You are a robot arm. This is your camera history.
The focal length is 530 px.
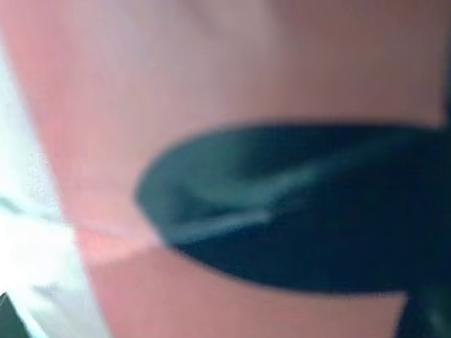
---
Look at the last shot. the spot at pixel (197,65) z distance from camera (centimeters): 4.6
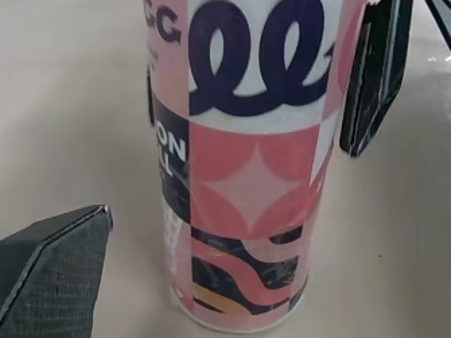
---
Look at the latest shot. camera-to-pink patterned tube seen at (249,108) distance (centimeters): 14.0
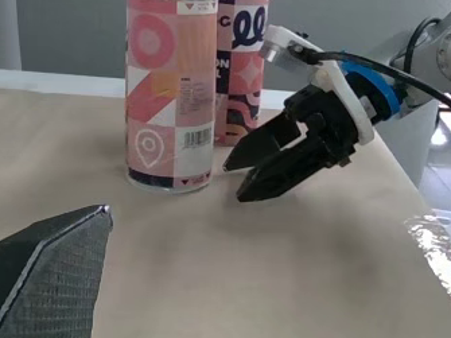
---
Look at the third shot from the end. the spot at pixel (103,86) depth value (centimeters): 4.8
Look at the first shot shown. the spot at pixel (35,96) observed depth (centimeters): 5.1
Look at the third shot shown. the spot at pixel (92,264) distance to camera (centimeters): 9.4
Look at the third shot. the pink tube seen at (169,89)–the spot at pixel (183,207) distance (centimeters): 8.8
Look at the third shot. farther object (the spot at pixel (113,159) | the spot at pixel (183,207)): spot at pixel (113,159)
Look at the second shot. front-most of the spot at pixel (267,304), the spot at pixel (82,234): spot at pixel (82,234)
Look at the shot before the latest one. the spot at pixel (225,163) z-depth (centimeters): 15.2
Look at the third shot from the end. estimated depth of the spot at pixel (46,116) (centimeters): 5.1
